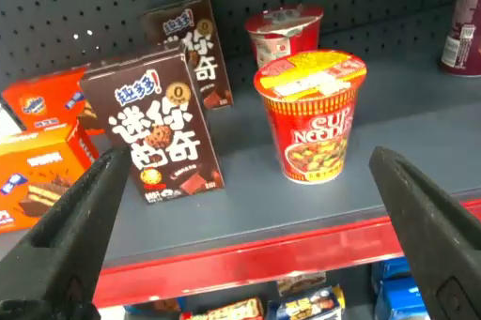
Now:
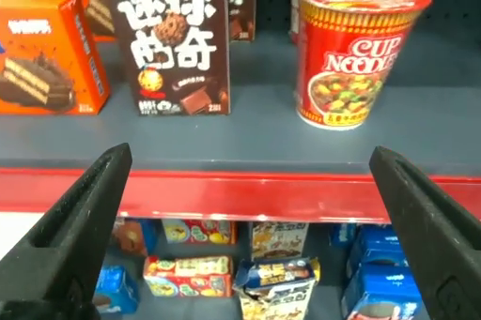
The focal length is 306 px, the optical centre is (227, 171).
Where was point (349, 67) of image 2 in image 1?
[313, 137]
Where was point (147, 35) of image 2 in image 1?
[141, 145]
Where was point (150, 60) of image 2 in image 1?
[147, 162]
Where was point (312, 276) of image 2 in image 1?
[337, 305]
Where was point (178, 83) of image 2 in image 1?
[175, 174]
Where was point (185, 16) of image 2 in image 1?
[168, 125]
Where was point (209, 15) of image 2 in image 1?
[187, 120]
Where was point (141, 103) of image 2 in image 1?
[147, 195]
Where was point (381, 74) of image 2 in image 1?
[343, 135]
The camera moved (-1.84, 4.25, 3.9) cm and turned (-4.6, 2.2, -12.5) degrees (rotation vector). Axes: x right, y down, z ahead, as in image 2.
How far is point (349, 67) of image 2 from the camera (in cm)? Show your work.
Same point in image 1: (313, 137)
Lens distortion: small
Corrected for the turn = (313, 137) rotated by (4.6, -2.2, 12.5) degrees = (309, 131)
Disparity in y = 131 - 67 = 64 px
Pixels from centre = 131 - 171 = -40 px
Depth = (focal length × move down - pixels from centre × move ahead) / disparity = (306 × 4.25 - (-40) × 3.9) / 64 = (1300.5 - (-156)) / 64 = 1456.5 / 64 = 22.8 cm
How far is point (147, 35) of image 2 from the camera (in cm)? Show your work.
Same point in image 1: (141, 145)
Lens distortion: small
Corrected for the turn = (141, 145) rotated by (4.6, -2.2, 12.5) degrees = (138, 100)
Disparity in y = 100 - 35 = 65 px
Pixels from centre = 100 - 171 = -71 px
Depth = (focal length × move down - pixels from centre × move ahead) / disparity = (306 × 4.25 - (-71) × 3.9) / 65 = (1300.5 - (-276.9)) / 65 = 1577.4 / 65 = 24.3 cm
